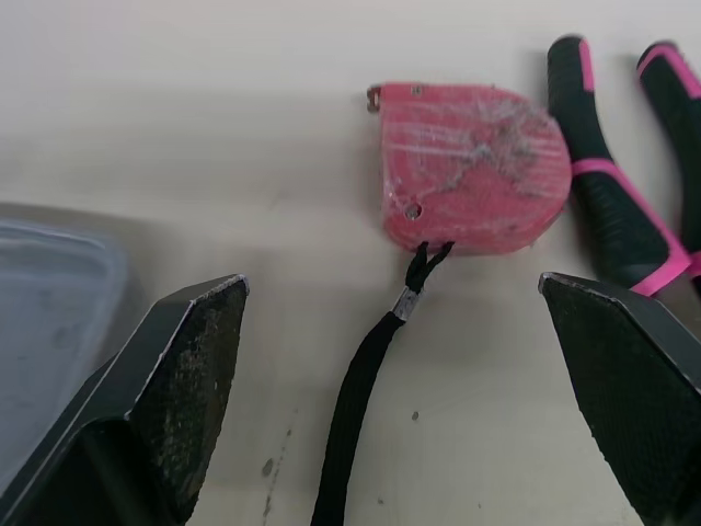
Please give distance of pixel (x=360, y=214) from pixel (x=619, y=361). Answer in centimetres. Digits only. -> 8.4
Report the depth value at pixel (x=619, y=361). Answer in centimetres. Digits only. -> 7.1
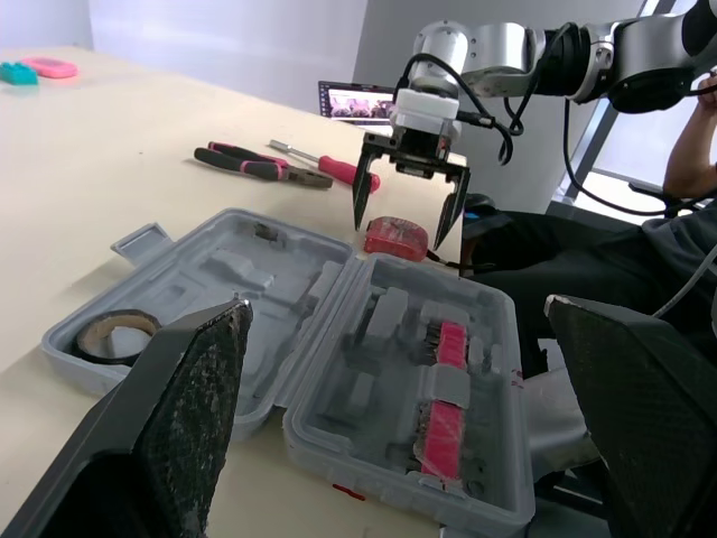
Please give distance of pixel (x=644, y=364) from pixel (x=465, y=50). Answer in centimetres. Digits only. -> 37.8
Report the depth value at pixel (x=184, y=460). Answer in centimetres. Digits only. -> 6.5
